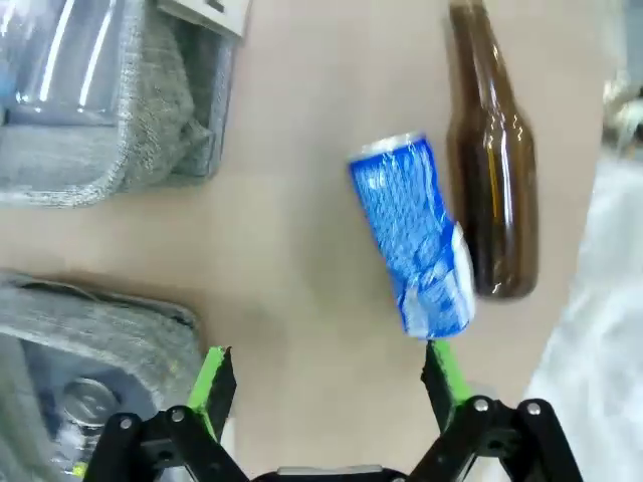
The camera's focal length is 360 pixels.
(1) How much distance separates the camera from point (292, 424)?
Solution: 29.3 cm
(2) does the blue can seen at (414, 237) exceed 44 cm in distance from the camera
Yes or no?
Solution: no
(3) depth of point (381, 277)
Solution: 25.9 cm
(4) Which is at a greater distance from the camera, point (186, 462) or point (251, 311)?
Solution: point (251, 311)
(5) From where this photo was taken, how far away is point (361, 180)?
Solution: 19.8 cm
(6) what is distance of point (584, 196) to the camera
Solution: 25.0 cm
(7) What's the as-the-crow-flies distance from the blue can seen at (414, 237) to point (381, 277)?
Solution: 6.3 cm
